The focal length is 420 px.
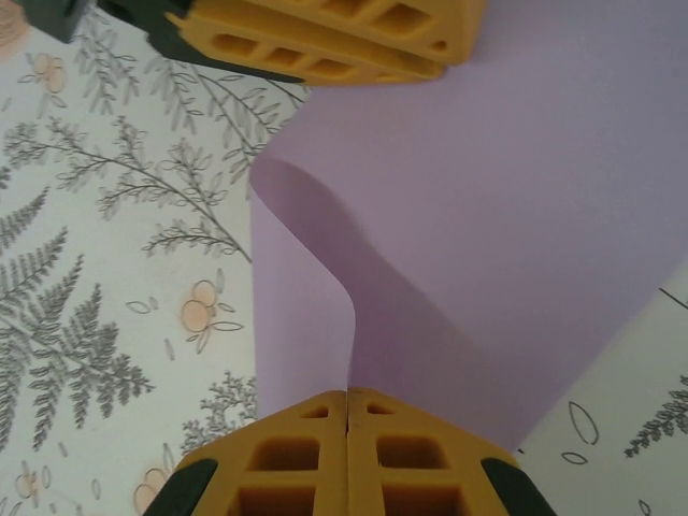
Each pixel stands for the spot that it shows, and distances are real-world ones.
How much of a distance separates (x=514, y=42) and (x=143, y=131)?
0.380 feet

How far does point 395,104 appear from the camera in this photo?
0.112 meters

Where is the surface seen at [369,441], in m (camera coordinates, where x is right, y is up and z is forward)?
(0.004, -0.030, 0.069)

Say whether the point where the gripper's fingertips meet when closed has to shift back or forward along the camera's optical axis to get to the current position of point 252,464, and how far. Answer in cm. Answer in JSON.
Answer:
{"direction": "back", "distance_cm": 2.8}

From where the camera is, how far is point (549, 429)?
9.8 centimetres

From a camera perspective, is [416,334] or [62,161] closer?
[416,334]

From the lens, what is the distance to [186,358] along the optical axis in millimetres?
129

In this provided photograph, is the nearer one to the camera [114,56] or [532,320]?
[532,320]

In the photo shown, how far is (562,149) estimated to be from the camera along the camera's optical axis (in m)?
0.101

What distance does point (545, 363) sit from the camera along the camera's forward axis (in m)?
0.099

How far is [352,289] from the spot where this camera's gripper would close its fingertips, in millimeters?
27

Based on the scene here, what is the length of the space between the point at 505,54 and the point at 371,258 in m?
0.062

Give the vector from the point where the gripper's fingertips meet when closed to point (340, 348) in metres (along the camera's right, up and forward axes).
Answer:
(-0.002, 0.013, 0.003)

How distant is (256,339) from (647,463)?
9.9 cm

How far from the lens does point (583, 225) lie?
9.8 centimetres

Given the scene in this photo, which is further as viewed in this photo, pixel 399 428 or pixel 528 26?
pixel 528 26

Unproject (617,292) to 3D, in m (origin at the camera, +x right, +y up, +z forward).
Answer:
(0.062, -0.008, 0.096)

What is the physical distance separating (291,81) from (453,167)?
4.8 centimetres

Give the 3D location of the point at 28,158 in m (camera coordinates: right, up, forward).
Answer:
(-0.118, 0.037, 0.156)

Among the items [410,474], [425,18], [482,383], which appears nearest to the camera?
[410,474]

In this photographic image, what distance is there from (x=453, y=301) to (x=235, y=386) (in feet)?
0.220

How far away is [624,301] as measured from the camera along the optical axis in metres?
0.095

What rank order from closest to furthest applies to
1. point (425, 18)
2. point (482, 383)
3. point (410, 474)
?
point (410, 474), point (425, 18), point (482, 383)

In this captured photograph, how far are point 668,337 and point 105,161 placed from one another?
170mm

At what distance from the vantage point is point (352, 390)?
0.090m

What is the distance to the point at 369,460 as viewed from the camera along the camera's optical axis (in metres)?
0.064

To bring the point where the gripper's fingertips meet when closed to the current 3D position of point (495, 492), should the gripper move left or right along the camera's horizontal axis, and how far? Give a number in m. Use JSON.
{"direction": "right", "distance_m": 0.019}
